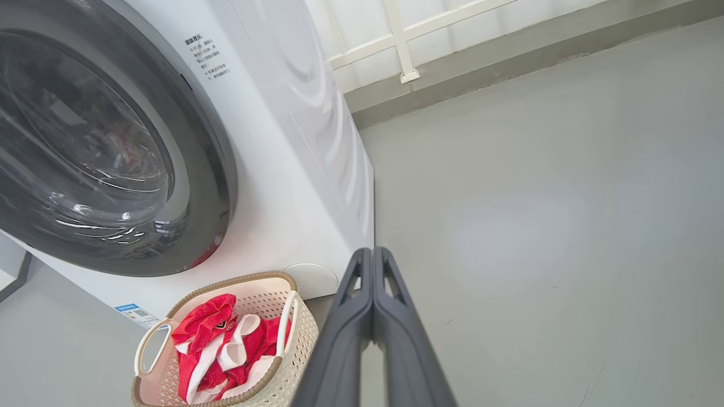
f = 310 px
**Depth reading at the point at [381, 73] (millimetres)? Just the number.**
1394

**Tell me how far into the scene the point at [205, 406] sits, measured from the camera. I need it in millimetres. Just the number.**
424

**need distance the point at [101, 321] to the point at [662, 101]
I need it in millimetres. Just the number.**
1733

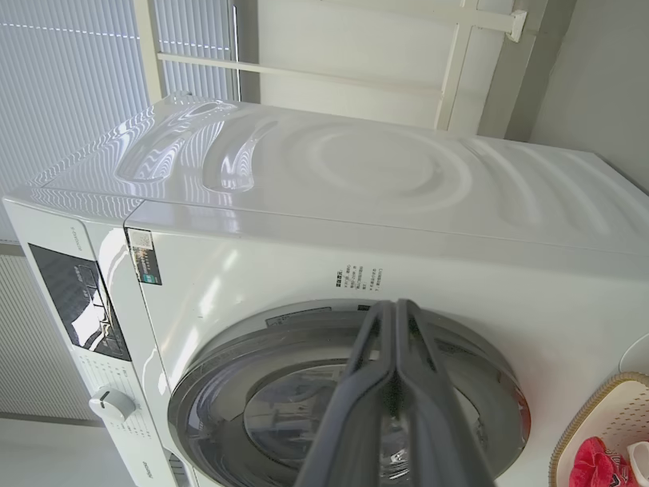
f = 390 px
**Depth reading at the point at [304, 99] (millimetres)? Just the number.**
1382

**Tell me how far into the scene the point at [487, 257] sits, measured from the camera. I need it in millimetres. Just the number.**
411

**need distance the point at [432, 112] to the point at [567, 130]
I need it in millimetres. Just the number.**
517

